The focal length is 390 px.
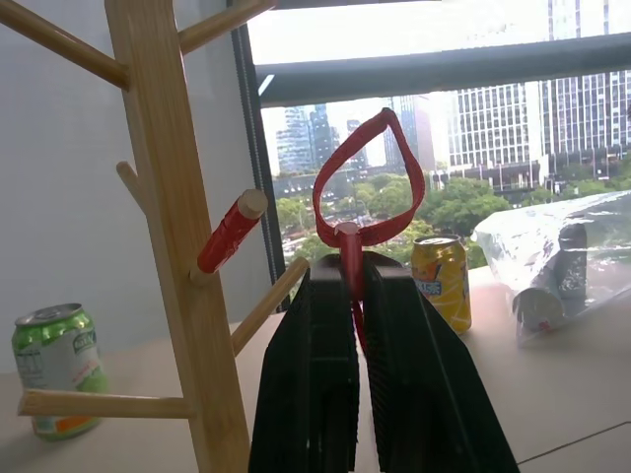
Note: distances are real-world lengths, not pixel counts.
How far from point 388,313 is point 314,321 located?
0.013 meters

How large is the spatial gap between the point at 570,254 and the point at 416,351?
1.476 feet

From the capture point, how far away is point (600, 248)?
44.1 cm

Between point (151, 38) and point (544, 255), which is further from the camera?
point (544, 255)

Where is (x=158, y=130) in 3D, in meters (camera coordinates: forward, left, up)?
(0.144, 0.059, 0.040)

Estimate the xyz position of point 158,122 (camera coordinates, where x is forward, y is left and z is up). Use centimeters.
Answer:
(14.4, 5.9, 4.3)

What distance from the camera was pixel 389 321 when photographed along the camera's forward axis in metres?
0.068

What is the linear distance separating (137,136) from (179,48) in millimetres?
39

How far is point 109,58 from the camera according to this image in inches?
5.59

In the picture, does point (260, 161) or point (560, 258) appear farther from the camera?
point (260, 161)

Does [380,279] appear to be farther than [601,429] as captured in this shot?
No

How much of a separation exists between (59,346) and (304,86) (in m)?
0.681

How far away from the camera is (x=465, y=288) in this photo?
41.3cm

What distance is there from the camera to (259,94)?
0.751 m

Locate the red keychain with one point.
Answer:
[368, 175]

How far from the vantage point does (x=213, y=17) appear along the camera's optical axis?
17.0 cm

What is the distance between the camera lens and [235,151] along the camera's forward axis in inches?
26.86

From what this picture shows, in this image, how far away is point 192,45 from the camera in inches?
6.47
